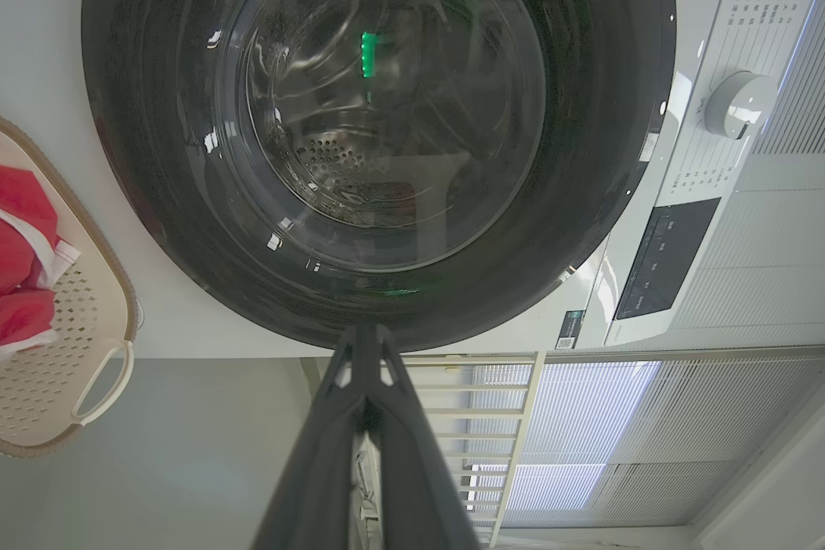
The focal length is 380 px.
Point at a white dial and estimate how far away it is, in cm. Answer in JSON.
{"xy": [743, 100], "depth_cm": 31.9}
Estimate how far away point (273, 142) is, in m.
0.390
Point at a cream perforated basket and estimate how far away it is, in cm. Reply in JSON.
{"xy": [32, 416], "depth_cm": 41.7}
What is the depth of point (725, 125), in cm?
33.4
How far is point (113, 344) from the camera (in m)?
0.492
